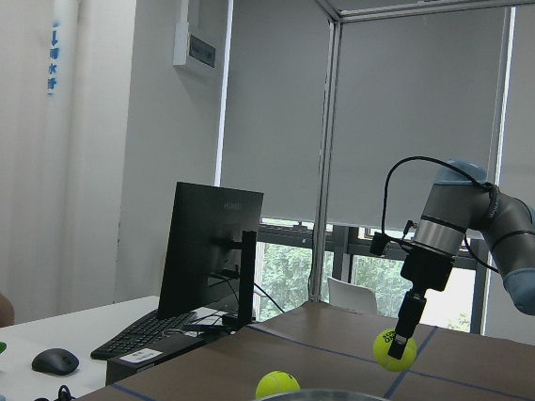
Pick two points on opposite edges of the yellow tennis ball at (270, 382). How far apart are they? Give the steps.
Physical span ≈ 5.9 cm
Opposite edges: (256, 386), (295, 378)
Span in the image = √((295 - 256)² + (386 - 378)²) = 40 px
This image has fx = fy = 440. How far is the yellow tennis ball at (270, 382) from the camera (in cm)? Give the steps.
Distance = focal length × physical span / span in the image = 440 × 5.9 / 40 = 64.9 cm
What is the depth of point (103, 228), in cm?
227.2
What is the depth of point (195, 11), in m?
2.571
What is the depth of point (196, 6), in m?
2.584
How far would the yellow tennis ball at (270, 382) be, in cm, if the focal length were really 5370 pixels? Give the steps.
Distance = focal length × physical span / span in the image = 5370 × 5.9 / 40 = 792.1 cm
